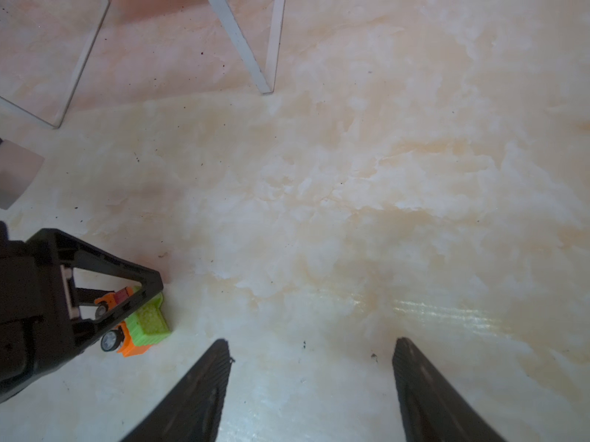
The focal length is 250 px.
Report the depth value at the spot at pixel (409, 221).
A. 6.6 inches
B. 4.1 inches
A
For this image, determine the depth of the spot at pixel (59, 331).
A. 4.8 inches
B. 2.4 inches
A
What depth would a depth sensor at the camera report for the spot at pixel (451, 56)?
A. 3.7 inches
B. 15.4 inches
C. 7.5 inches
C
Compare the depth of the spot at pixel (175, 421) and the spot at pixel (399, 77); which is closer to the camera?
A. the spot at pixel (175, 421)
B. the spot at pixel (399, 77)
A
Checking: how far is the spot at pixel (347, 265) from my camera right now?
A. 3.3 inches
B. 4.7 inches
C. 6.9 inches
C
